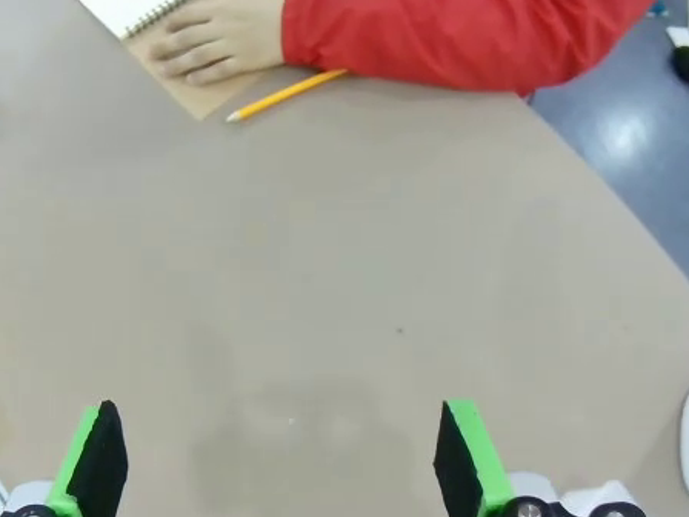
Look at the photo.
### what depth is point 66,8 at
It's roughly 53.1cm from the lens.

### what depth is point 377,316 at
It's roughly 45.2cm from the lens.

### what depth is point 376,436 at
It's roughly 42.2cm from the lens.

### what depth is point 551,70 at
It's roughly 49.4cm from the lens.

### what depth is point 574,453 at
It's roughly 42.7cm from the lens.

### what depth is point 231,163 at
It's roughly 48.4cm from the lens.

